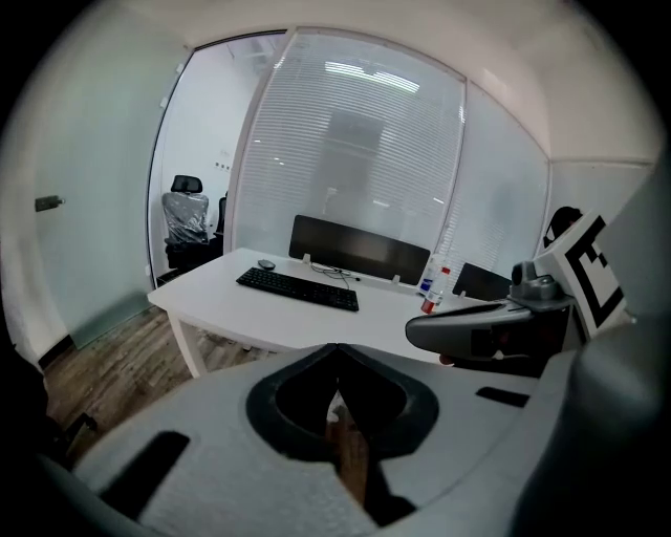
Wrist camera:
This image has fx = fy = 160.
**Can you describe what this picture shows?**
A wide-angle view of an office with a white desk holding computer equipment and a bottle, glass partitions with blinds behind it, and gripper hardware in the foreground.

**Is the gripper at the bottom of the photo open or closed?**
It looks closed

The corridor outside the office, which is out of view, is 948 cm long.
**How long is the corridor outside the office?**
The corridor is 948 cm long.

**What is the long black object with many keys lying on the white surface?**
A keyboard

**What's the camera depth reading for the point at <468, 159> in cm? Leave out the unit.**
71.3

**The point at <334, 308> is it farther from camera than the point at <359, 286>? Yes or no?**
no

